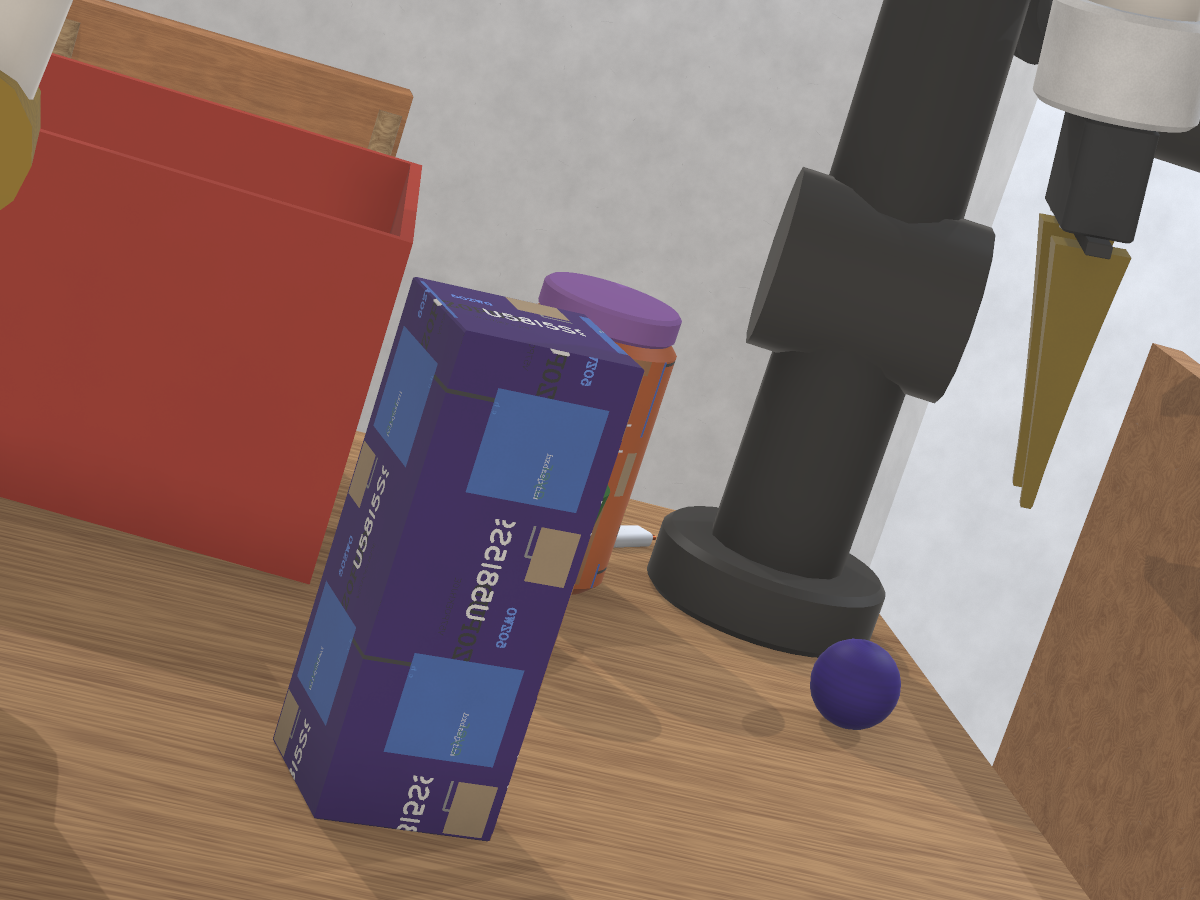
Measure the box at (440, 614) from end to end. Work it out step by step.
Real span ~ 20.9 cm
Opposite edges: (376, 826), (535, 303)
Span in the image = sqrt((535 - 376)**2 + (826 - 303)**2) = 547 px
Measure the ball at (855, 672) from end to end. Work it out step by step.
Real span ~ 4.3 cm
Opposite edges: (855, 639), (855, 729)
Span in the image = 729 - 639 = 90 px
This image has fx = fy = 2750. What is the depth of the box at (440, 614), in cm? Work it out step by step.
Distance = focal length * real span / span in the image = 2750 * 20.9 / 547 = 105.1 cm
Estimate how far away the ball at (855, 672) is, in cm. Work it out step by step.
Distance = focal length * real span / span in the image = 2750 * 4.3 / 90 = 131.4 cm
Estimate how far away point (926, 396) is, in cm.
141.4
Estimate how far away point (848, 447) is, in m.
1.408
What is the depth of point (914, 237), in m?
1.381
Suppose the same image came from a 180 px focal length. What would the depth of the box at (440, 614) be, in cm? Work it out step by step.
Distance = focal length * real span / span in the image = 180 * 20.9 / 547 = 6.9 cm
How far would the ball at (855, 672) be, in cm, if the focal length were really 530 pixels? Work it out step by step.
Distance = focal length * real span / span in the image = 530 * 4.3 / 90 = 25.3 cm
